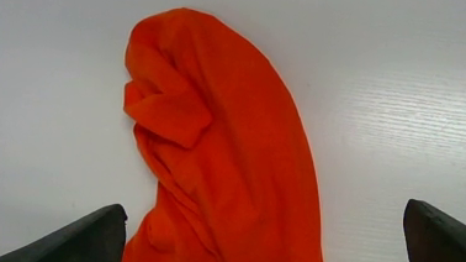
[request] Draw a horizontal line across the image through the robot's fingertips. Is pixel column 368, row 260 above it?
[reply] No.
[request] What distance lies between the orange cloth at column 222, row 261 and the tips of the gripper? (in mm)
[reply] About 330 millimetres.
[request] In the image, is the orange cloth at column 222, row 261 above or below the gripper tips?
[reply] Below.
